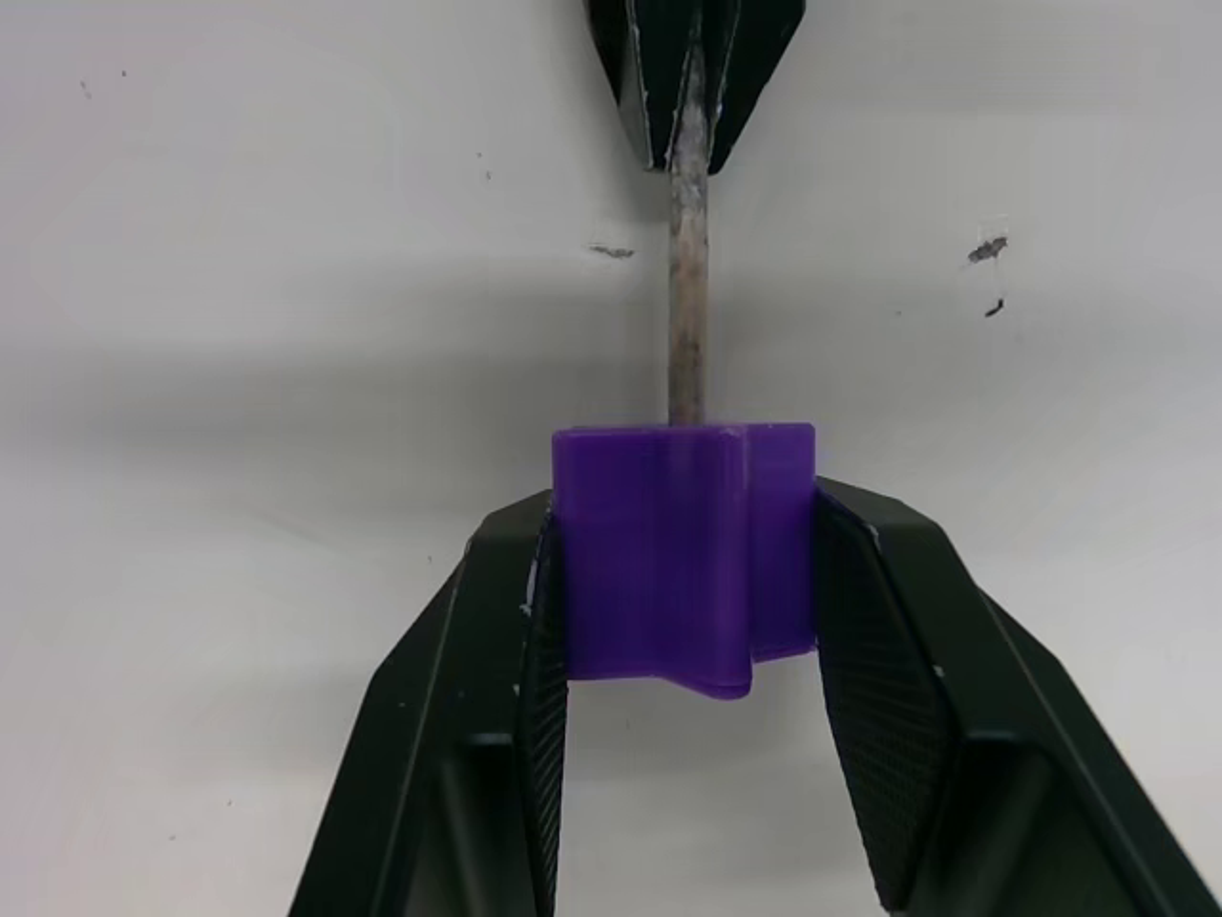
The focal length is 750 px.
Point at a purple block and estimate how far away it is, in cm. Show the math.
Pixel: (684, 520)
Edges: (684, 428), (684, 684)
Apparent span = 684 - 428 = 256 px
True span: about 2.8 cm
Depth = focal length * true span / apparent span = 750 * 2.8 / 256 = 8.2 cm
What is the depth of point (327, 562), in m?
0.103
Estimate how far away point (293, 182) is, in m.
0.101
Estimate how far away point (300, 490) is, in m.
0.102
